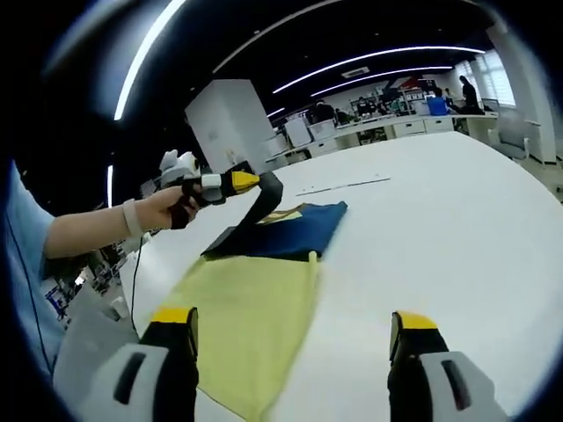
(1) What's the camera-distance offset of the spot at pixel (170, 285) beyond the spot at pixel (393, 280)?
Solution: It's 212 mm farther away.
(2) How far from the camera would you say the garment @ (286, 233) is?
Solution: I'd say 358 mm.
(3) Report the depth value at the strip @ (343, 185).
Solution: Estimated at 477 mm.
